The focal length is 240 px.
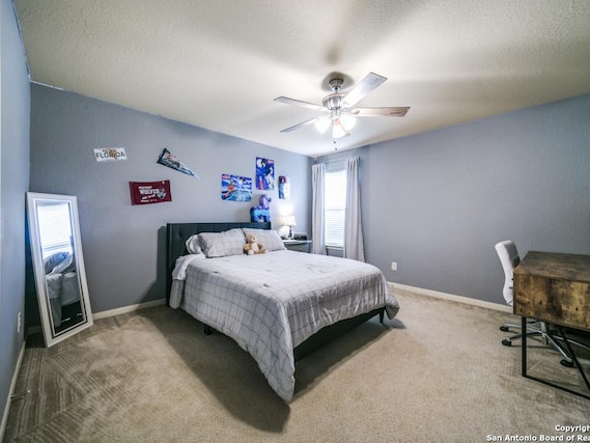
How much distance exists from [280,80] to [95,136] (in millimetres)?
2162

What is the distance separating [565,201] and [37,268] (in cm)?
535

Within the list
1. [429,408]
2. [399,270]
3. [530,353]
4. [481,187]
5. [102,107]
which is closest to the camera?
[429,408]

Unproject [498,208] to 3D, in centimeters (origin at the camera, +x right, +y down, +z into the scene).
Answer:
(256, -17, 312)

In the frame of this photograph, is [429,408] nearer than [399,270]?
Yes

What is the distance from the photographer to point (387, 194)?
4090 mm

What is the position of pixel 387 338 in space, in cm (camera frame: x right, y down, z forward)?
(88, 113, 234)

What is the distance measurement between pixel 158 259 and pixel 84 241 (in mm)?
790

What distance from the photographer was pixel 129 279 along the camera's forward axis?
285 centimetres

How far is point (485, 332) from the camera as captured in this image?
2.49 metres

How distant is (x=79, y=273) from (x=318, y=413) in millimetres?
2642

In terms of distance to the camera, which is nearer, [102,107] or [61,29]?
[61,29]

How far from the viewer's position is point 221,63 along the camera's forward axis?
2.02 metres

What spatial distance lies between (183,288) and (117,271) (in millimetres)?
874

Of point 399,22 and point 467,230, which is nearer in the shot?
point 399,22

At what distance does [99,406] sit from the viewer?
1.44 m

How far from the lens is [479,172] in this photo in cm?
324

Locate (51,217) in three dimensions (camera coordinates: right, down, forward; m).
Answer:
(-2.38, -0.04, 2.26)

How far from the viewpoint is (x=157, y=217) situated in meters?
3.07

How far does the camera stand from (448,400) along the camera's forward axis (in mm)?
1565

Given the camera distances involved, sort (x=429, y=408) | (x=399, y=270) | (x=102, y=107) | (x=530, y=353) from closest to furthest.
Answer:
(x=429, y=408) → (x=530, y=353) → (x=102, y=107) → (x=399, y=270)

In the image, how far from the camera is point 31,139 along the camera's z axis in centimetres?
226

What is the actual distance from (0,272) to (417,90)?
3.41 m
